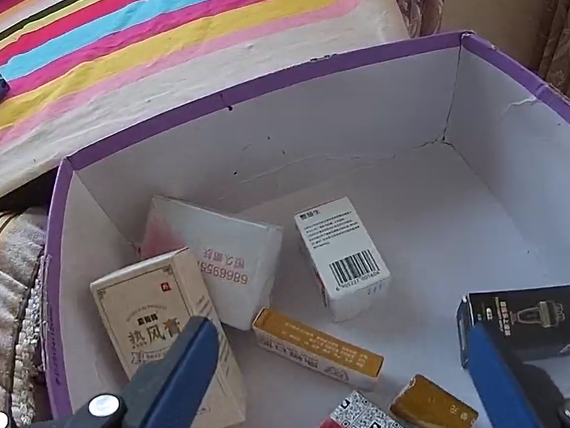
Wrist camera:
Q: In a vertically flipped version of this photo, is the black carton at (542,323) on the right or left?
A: right
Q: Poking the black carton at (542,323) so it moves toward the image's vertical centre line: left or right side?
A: right
